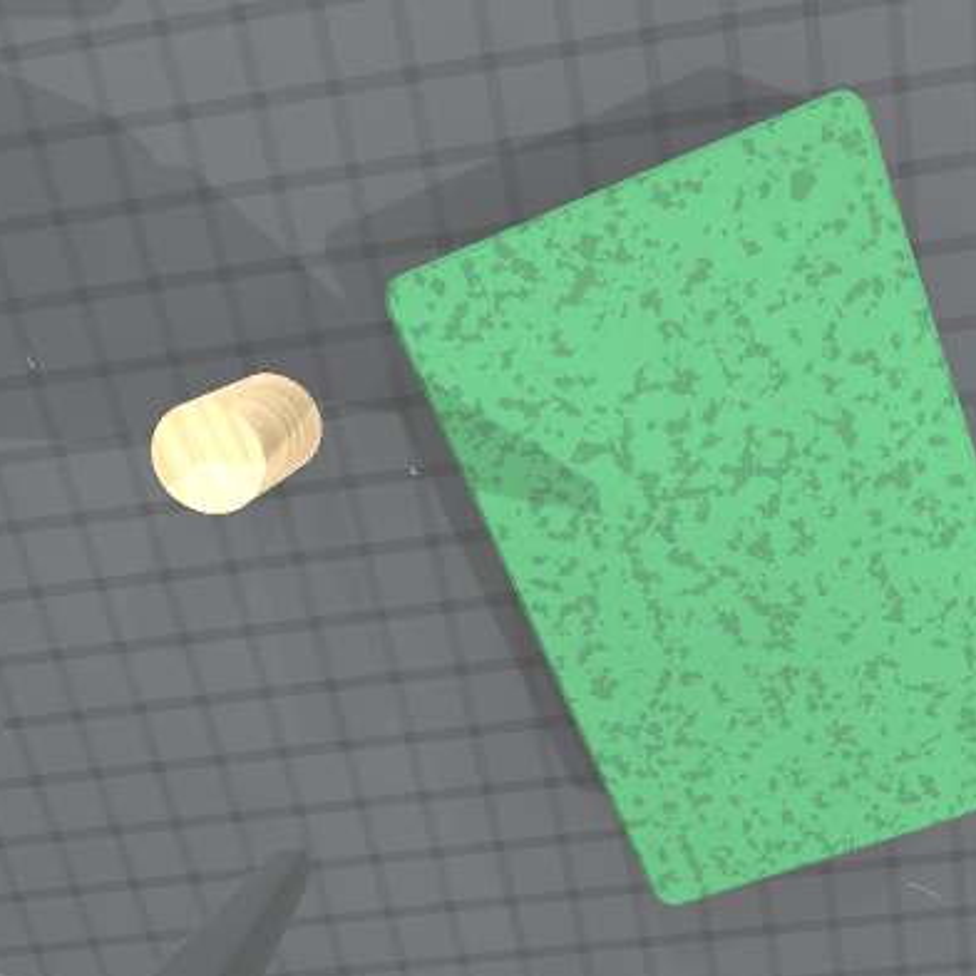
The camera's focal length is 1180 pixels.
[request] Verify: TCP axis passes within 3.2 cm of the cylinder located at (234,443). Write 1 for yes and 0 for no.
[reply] 0
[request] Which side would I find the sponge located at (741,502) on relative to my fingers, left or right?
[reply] Right
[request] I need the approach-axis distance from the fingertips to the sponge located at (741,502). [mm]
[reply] Approximately 85 mm
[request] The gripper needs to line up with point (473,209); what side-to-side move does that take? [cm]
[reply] 3.3 cm to the left
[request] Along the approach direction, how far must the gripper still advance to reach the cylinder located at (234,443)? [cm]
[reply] Approximately 9.6 cm
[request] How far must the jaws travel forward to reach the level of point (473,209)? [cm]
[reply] Approximately 12.2 cm
